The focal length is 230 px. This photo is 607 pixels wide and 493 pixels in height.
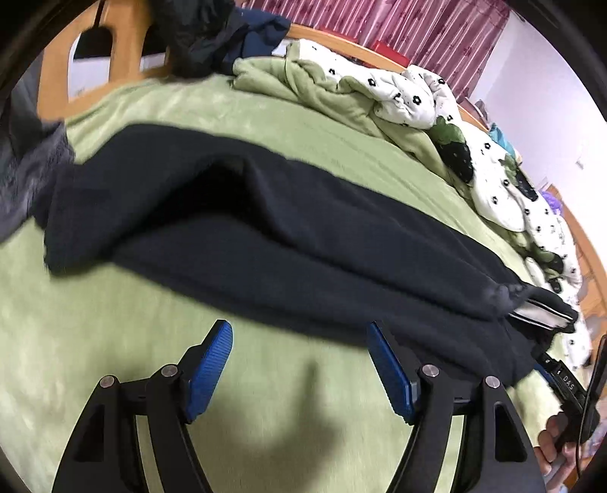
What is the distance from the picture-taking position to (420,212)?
339 millimetres

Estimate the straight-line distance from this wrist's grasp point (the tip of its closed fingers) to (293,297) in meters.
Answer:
0.04

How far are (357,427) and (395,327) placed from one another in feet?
0.30

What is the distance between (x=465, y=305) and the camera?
0.23m

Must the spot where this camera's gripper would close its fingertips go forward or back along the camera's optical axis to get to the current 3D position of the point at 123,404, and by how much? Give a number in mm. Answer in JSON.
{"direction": "back", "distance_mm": 78}

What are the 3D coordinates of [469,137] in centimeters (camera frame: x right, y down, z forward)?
(53.4, -39.6, 51.1)

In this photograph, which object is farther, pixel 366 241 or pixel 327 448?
pixel 366 241

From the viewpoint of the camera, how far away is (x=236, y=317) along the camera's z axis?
0.545ft

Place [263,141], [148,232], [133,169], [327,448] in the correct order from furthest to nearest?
[263,141], [133,169], [148,232], [327,448]

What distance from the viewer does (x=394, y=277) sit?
8.44 inches

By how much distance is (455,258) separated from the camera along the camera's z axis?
11.09 inches

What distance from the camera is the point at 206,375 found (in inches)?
3.06

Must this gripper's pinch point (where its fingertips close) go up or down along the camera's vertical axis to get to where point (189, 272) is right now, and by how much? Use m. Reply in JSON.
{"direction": "up", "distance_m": 0.028}

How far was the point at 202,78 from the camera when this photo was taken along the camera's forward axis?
51.3cm

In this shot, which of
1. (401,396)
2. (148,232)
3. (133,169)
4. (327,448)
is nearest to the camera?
(401,396)

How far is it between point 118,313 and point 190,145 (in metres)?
0.22

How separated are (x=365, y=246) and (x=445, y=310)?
0.389ft

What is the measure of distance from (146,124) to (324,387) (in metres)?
0.40

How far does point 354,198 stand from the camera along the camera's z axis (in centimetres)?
29.6

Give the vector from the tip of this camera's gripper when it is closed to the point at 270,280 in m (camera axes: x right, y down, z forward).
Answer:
(-0.021, -0.023, 0.039)

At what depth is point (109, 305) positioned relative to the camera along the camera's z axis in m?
0.13

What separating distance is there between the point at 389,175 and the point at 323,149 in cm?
14.3

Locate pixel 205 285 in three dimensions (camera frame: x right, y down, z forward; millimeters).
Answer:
(-68, 16, 157)

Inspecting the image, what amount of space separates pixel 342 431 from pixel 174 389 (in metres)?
0.13

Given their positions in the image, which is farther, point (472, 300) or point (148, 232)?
point (472, 300)

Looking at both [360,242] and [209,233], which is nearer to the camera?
[209,233]

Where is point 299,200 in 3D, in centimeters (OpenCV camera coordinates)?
(0.0, -6.8, 24.6)
